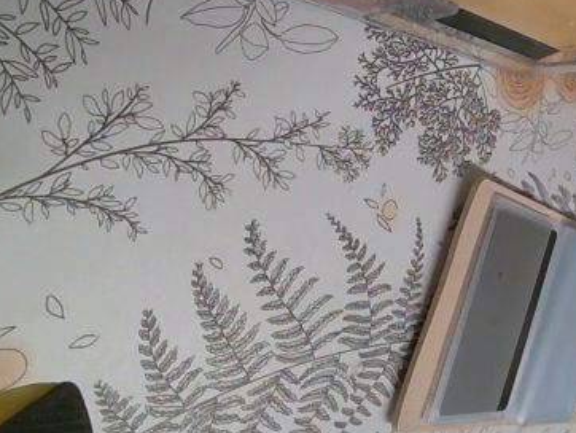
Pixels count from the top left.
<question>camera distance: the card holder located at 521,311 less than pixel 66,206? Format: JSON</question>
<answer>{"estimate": false}</answer>
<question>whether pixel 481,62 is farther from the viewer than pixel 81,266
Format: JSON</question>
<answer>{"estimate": true}</answer>
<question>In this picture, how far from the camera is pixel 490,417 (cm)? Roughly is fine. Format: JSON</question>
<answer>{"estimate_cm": 27}</answer>
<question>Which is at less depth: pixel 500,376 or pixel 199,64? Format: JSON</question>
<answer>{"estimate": "pixel 199,64"}</answer>
